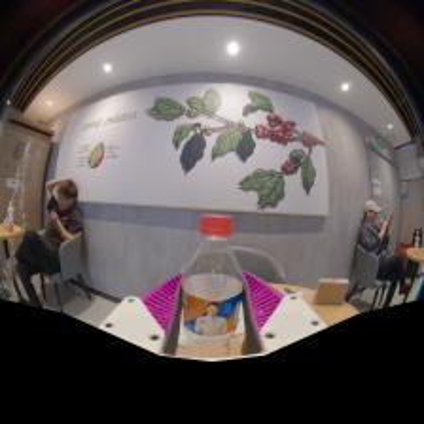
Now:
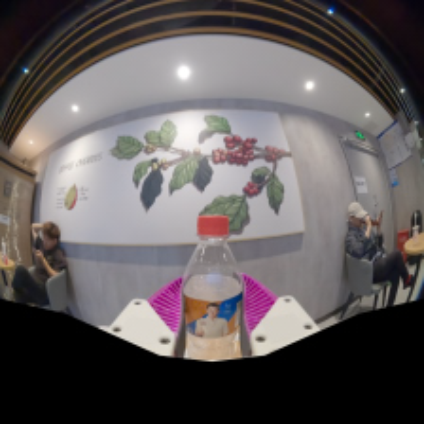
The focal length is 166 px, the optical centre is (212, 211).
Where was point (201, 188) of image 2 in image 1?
[243, 158]
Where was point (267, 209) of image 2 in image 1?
[300, 188]
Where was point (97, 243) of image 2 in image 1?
[125, 203]
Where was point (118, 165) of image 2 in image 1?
[155, 125]
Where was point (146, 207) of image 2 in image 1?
[186, 169]
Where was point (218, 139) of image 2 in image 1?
[261, 115]
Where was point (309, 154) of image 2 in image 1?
[338, 147]
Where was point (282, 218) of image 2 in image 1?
[311, 200]
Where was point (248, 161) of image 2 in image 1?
[288, 142]
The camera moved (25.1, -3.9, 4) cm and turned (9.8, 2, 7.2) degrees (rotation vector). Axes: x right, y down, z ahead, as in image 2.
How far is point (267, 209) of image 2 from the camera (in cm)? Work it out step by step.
In image 1: (300, 188)
Lens distortion: too large to triangulate
Depth by eye ≈ 127.8 cm
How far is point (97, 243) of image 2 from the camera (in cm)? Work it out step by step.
In image 1: (125, 203)
Lens distortion: too large to triangulate
Depth by eye ≈ 120.6 cm
